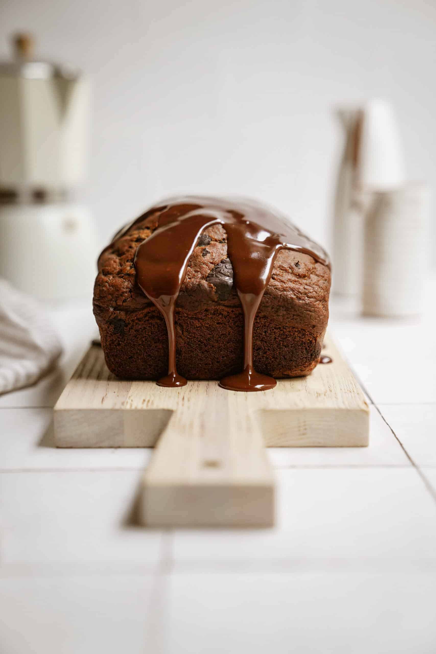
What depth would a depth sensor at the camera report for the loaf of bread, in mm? 463
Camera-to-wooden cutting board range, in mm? 406
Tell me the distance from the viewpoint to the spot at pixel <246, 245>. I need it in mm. 468
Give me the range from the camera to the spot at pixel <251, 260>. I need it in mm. 461
